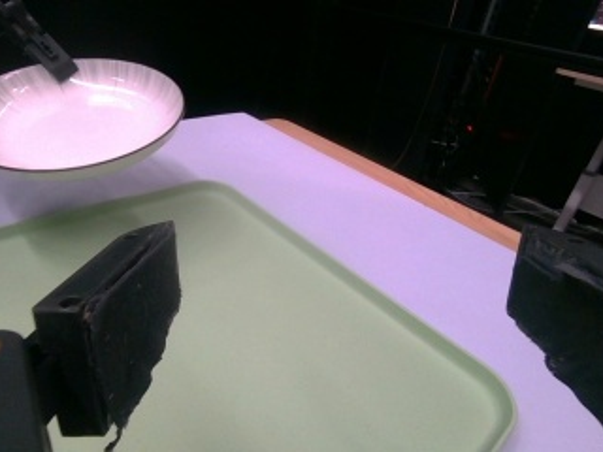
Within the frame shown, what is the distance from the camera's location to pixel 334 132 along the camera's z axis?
1.788 m

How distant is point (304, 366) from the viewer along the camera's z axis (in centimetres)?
28.5

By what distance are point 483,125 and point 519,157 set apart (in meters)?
0.236

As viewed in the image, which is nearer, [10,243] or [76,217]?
[10,243]

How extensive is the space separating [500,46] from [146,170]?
41.54 inches

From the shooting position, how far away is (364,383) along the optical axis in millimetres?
280

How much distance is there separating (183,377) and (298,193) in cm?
29.5

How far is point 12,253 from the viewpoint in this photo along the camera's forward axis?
0.341 m

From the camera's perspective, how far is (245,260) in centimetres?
37.8

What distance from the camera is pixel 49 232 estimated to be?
0.372 meters

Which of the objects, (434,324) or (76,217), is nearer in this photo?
(434,324)

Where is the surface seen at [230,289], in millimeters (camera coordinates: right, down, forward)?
(-59, 53, 343)

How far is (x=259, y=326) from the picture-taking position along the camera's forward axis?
312mm

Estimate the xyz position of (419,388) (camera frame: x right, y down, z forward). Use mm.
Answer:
(81, 112, 281)

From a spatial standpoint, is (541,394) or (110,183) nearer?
(541,394)

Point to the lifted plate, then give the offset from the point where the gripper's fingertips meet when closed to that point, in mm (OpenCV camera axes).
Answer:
(68, 113), offset (-237, -116, 287)

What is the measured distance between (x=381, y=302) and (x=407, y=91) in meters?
1.479

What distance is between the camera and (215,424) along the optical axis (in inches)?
9.46
